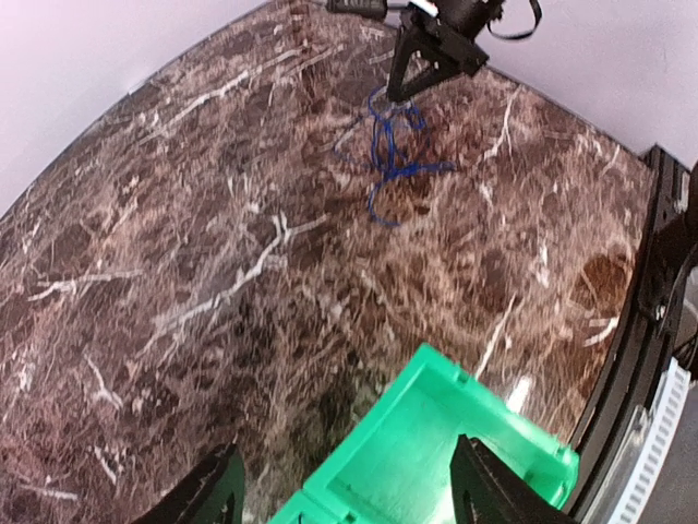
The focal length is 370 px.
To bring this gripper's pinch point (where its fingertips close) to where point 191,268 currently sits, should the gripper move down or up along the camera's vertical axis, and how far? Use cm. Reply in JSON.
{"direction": "up", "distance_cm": 5.0}

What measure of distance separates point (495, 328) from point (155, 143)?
0.441 m

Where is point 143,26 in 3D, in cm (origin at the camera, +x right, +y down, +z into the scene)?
(-30.4, -36.6, 44.4)

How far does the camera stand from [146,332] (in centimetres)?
31.7

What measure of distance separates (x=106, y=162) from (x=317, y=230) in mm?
305

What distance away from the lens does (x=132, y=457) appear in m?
0.267

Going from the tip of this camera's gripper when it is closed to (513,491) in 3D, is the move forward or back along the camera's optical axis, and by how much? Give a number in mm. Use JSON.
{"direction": "back", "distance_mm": 29}

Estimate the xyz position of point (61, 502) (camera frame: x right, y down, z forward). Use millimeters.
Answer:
(-270, 232, 241)

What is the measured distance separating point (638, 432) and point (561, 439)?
94mm

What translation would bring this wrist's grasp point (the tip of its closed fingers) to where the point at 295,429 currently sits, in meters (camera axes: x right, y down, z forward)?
(-0.039, 0.080, 0.189)

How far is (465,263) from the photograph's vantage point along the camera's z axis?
0.341m

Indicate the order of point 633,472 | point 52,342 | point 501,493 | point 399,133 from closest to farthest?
1. point 501,493
2. point 633,472
3. point 52,342
4. point 399,133

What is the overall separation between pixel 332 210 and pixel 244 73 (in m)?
0.270

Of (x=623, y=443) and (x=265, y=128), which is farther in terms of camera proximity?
(x=265, y=128)

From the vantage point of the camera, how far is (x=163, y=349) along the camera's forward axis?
1.017 ft

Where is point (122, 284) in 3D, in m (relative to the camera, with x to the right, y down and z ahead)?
(-0.222, 0.021, 0.338)

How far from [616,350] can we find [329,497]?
1.000ft

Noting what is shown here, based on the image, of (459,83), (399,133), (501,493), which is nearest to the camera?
(501,493)

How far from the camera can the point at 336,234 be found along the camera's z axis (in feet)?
1.171

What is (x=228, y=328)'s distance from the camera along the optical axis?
1.047 ft

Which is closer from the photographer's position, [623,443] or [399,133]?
[623,443]

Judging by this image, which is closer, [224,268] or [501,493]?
[501,493]

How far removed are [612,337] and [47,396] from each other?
577 mm

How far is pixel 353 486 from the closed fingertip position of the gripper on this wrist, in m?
0.204

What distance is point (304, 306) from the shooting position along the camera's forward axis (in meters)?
0.327

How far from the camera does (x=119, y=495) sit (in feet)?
0.822

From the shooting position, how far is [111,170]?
0.404 meters
